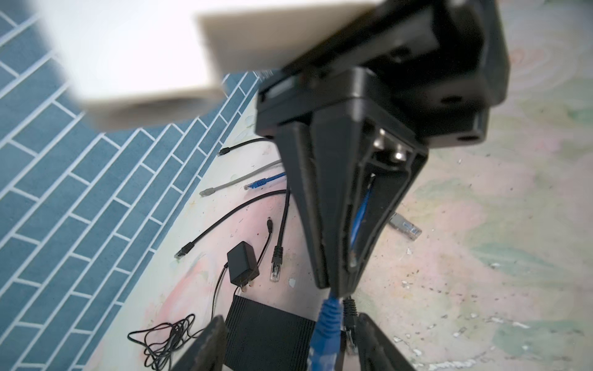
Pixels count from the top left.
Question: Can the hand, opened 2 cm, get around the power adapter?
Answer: No

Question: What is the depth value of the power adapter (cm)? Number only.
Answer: 28.7

